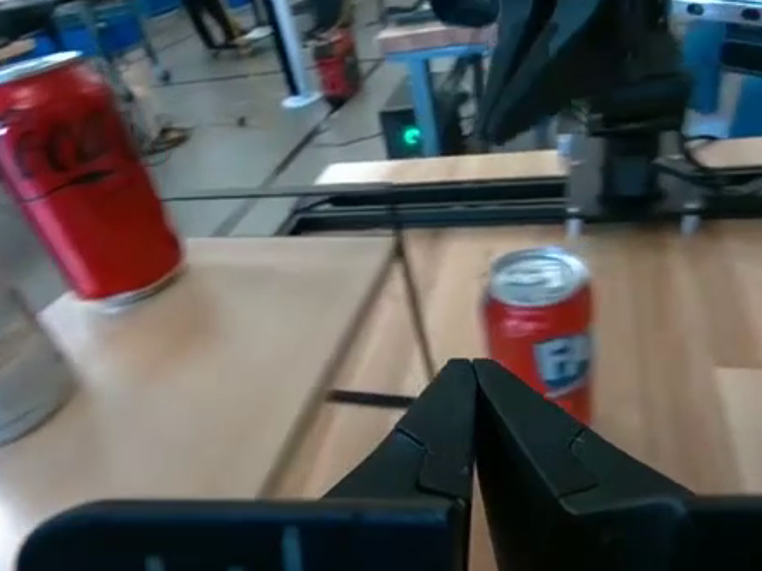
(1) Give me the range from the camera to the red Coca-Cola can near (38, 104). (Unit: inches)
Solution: 9.9 in
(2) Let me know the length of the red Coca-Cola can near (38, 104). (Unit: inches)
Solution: 5.0 in
